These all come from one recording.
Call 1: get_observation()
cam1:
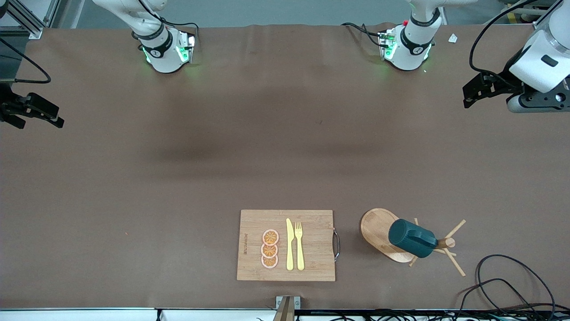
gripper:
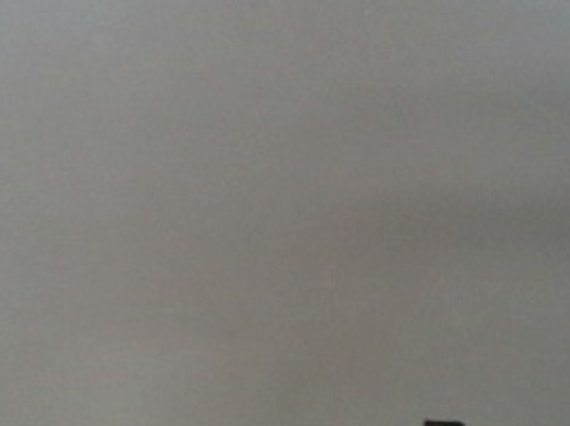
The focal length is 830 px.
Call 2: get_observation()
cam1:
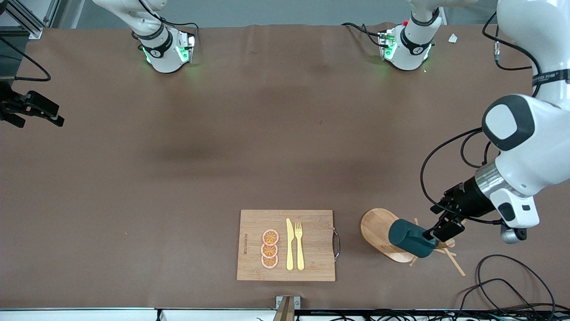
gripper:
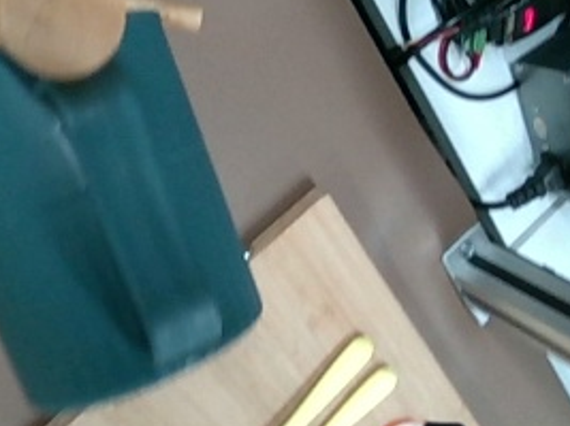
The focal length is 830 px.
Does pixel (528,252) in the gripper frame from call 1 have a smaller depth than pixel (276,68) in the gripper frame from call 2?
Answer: nope
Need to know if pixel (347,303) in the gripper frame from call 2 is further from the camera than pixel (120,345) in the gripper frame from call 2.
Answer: yep
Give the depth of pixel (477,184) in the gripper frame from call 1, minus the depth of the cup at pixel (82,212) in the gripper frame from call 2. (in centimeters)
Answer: 47.2 centimetres
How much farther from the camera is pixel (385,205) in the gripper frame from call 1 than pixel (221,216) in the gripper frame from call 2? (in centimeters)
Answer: 45.4 centimetres
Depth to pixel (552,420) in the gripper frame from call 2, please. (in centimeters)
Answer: about 75.2 centimetres
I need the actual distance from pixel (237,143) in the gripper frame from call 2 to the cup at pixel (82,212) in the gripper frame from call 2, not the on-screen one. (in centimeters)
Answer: about 35.3 centimetres
